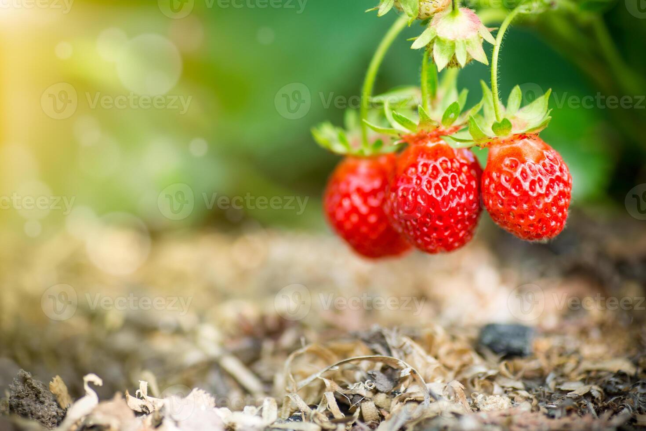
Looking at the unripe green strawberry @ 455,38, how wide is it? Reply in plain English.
Width-wise, the unripe green strawberry @ 455,38 comes in at 20 millimeters.
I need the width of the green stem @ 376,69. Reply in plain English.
In reality, the green stem @ 376,69 is 3 millimeters wide.
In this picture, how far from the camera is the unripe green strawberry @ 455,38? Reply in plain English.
The camera is separated from the unripe green strawberry @ 455,38 by 208 millimeters.
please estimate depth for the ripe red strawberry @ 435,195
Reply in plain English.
The camera sees the ripe red strawberry @ 435,195 at a depth of 225 millimeters.
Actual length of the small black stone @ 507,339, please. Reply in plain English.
End to end, the small black stone @ 507,339 spans about 16 millimeters.
